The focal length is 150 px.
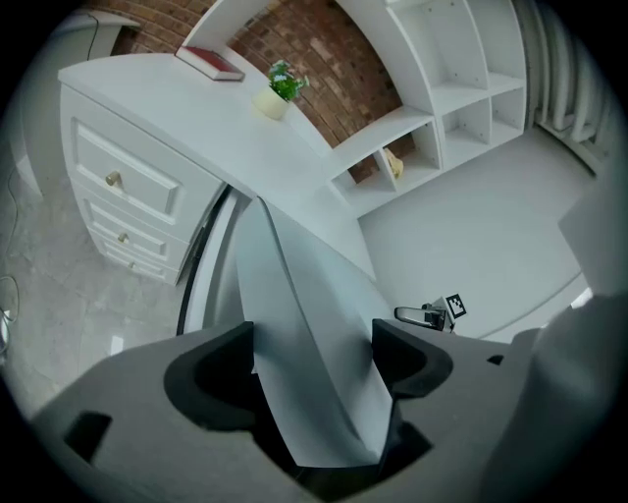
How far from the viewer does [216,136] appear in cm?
19.2

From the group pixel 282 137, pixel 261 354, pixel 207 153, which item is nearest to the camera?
pixel 261 354

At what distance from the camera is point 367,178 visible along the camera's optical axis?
818 mm

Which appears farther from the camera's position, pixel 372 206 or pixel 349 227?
pixel 372 206

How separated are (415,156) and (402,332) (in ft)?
3.161

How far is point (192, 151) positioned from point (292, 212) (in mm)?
204

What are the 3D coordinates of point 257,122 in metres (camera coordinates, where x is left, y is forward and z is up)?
(0.162, 0.326, 0.364)

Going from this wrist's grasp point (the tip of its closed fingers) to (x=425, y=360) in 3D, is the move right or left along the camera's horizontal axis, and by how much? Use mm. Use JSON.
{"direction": "right", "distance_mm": 36}

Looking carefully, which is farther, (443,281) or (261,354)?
(443,281)

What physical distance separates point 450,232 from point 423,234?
0.563 ft

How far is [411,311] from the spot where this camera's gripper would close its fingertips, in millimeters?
241

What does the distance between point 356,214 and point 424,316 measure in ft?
2.092

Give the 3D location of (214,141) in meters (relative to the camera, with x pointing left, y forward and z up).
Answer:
(0.167, 0.185, 0.181)

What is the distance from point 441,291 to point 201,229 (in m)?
1.031

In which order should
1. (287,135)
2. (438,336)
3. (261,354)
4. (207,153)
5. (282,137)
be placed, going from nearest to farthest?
(438,336) < (261,354) < (207,153) < (282,137) < (287,135)

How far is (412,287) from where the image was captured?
75.3 centimetres

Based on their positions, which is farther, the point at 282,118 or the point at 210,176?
the point at 282,118

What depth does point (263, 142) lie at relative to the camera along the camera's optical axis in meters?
0.309

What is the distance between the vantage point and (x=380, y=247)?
98.3cm

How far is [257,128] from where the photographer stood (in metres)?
0.313

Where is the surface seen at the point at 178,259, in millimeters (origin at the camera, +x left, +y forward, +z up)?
(414, 354, -29)

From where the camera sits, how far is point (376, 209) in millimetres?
1112

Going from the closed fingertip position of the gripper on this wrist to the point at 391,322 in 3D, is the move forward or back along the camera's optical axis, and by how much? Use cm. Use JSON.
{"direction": "back", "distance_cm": 3.2}

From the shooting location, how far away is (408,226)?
89.7 centimetres

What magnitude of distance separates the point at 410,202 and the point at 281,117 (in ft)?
3.207

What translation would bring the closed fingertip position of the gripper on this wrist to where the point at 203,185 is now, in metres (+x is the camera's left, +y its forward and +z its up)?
(0.183, 0.080, 0.156)

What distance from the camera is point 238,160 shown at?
0.220 meters
